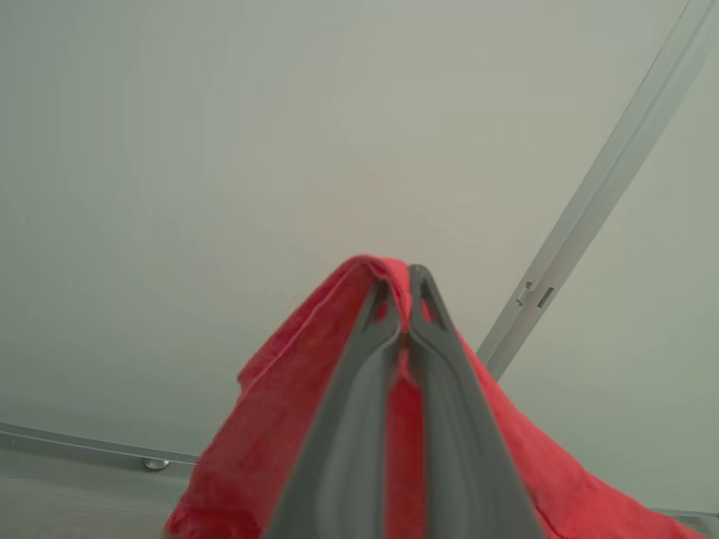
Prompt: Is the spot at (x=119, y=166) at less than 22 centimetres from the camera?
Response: no

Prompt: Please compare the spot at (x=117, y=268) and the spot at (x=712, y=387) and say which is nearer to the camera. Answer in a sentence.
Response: I'd say the spot at (x=117, y=268).

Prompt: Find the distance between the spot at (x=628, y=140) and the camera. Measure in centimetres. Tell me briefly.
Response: Estimated at 40.3 centimetres.

